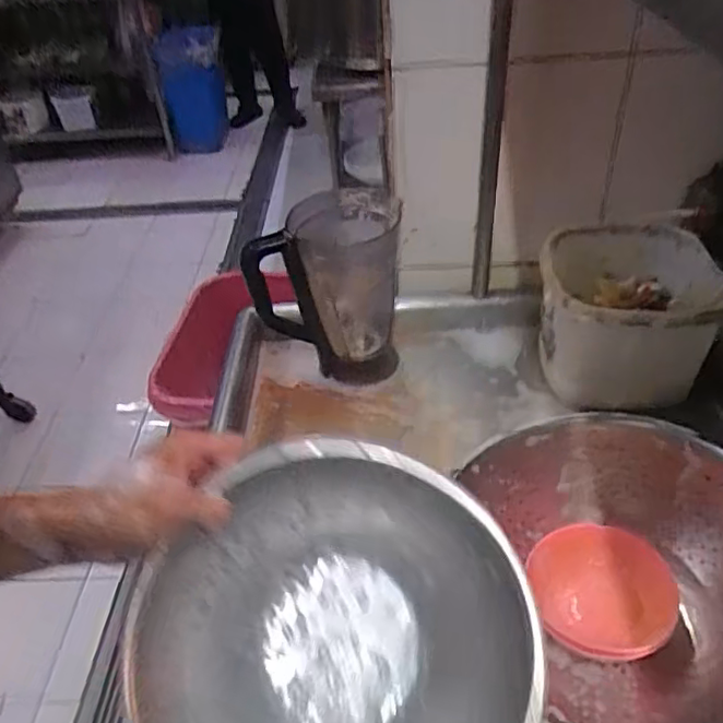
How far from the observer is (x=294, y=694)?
0.49 meters

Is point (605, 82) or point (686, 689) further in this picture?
point (605, 82)

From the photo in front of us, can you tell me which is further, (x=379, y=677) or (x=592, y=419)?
(x=592, y=419)

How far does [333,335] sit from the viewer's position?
0.95 m

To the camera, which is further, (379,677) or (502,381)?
(502,381)

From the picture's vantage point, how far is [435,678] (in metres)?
0.49

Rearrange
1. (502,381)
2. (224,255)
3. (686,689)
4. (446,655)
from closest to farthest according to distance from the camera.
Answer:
(446,655), (686,689), (502,381), (224,255)

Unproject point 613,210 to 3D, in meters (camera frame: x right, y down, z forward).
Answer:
(0.352, -0.212, 0.938)

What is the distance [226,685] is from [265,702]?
0.03 m

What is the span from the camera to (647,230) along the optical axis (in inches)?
36.84

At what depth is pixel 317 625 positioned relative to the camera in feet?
1.69

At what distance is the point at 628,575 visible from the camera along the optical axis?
674 millimetres

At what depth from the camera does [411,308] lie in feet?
3.42

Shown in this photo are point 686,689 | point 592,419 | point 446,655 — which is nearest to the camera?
point 446,655

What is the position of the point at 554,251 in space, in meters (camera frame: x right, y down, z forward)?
(0.283, -0.161, 0.982)

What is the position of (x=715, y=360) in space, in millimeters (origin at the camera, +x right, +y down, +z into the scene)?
(426, -1, 805)

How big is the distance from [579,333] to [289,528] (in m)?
0.53

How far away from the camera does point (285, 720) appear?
18.92 inches

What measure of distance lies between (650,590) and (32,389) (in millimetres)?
2270

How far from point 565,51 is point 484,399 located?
455mm

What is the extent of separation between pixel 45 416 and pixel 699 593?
2.22 meters

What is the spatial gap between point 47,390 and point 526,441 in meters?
2.13

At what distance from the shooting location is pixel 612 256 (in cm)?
96.5
